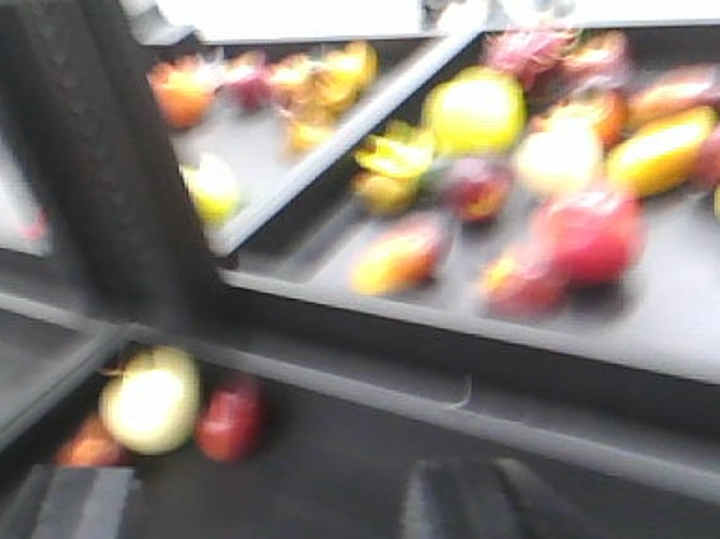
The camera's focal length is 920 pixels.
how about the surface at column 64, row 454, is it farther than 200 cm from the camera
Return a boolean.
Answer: False
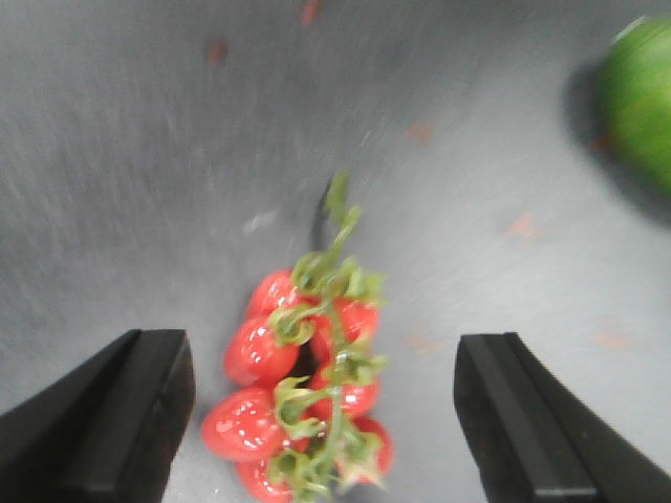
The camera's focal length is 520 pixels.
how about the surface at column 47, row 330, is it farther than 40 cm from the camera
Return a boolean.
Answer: False
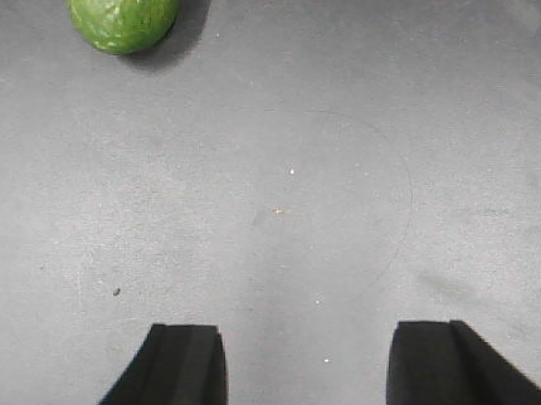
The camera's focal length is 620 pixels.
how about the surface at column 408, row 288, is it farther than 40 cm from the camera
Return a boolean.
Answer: False
